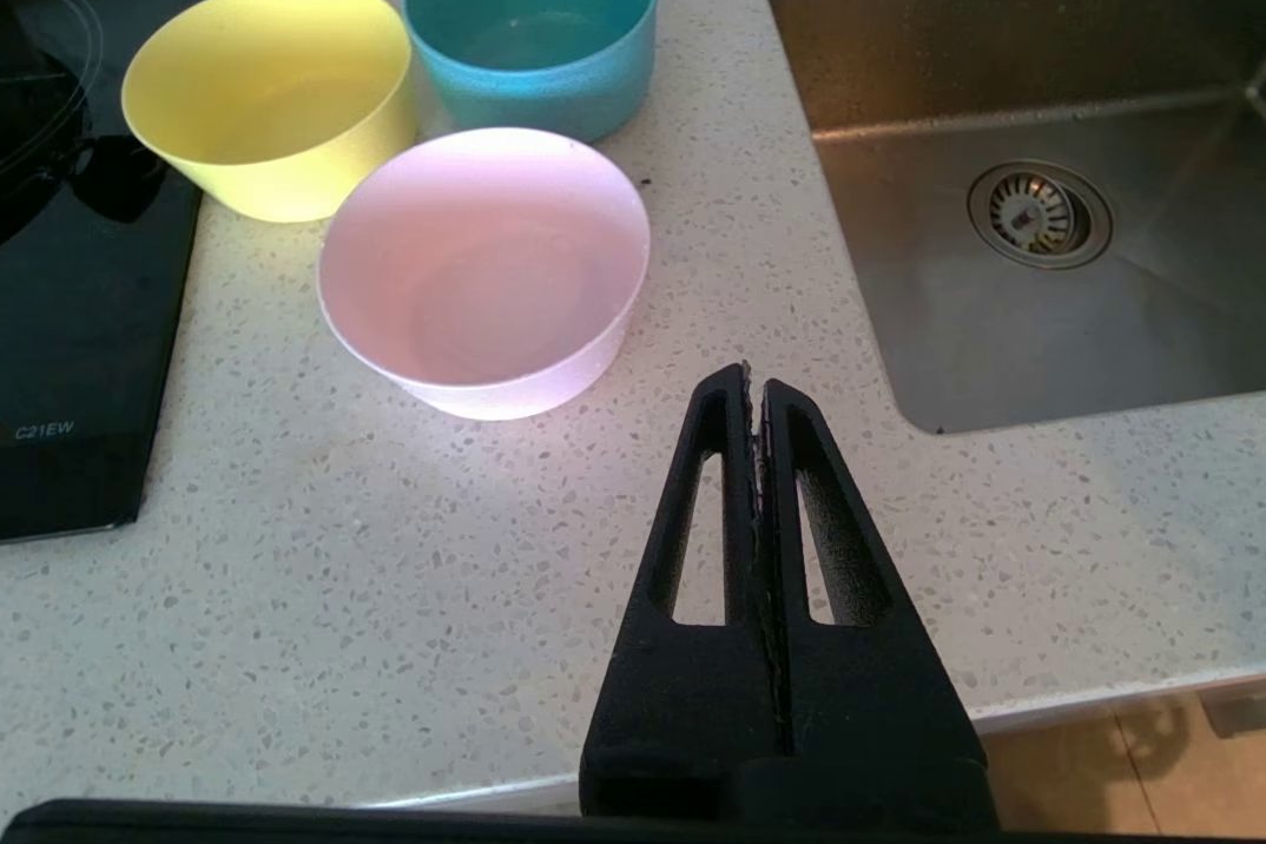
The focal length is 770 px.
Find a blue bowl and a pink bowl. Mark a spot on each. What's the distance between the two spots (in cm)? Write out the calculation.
Blue bowl: pixel (529, 50), depth: about 37.1 cm
Pink bowl: pixel (485, 270), depth: about 31.2 cm
Offset in the image plane: about 11.9 cm
Depth offset = 37.1 - 31.2 = 5.9 cm
Straight-line distance = sqrt(offset in the image plane^2 + depth offset^2) = sqrt(11.9^2 + 5.9^2) = 13.3 cm
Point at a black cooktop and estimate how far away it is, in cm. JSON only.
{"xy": [20, 348], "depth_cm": 31.2}
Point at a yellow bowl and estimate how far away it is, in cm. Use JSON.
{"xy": [270, 100], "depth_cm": 36.4}
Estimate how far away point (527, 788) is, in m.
0.237
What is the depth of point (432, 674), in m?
0.252
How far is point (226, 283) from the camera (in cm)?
32.9
